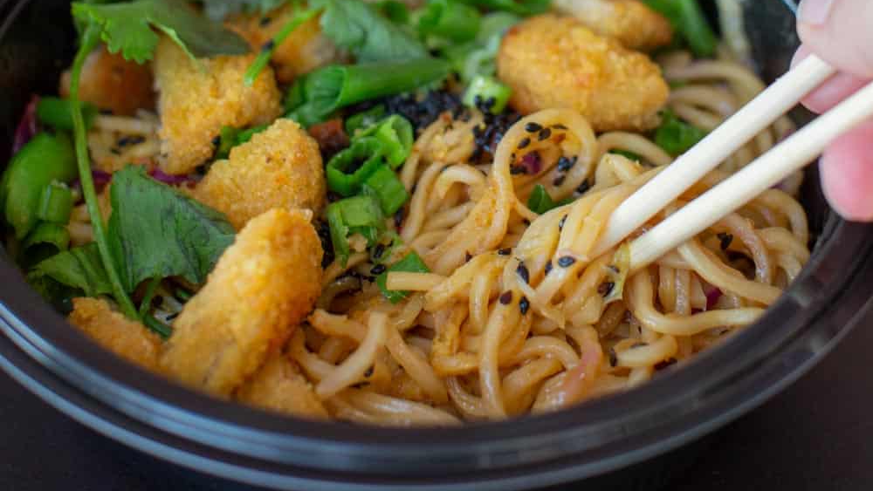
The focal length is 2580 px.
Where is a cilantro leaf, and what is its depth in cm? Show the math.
Pixel: (153, 22)
Edges: (73, 14), (247, 44)
Size in pixels = sqrt((247 - 73)**2 + (44 - 14)**2) = 177 px
True size ~ 3.5 cm
Depth = focal length * true size / size in pixels = 2580 * 3.5 / 177 = 51.0 cm
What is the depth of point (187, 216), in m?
0.491
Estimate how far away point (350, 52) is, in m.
0.534
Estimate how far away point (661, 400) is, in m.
0.434
